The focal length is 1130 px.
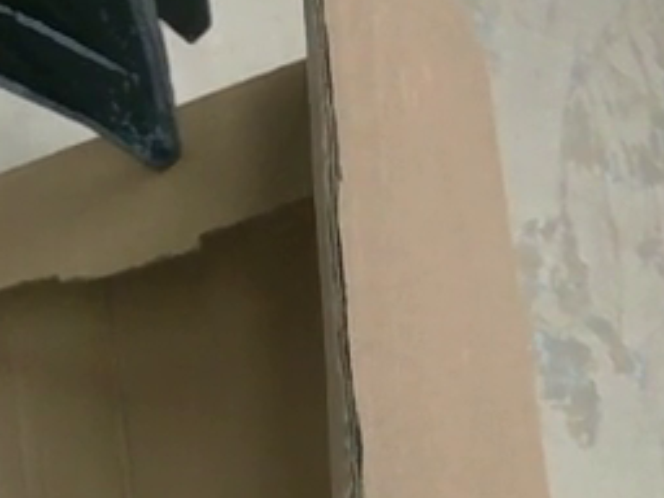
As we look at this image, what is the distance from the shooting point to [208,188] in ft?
1.225

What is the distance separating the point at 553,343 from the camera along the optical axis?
608 mm

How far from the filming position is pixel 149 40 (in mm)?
347

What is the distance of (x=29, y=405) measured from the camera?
447mm

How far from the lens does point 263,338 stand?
16.25 inches

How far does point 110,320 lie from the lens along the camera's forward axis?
43.9 centimetres

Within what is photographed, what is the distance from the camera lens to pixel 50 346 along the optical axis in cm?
44.8

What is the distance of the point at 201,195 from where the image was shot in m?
0.373

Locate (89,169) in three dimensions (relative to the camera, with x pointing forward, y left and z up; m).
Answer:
(0.403, 0.084, 0.026)

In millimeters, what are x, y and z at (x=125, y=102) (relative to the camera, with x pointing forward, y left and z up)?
(360, 63, 44)

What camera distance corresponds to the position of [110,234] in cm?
38.7
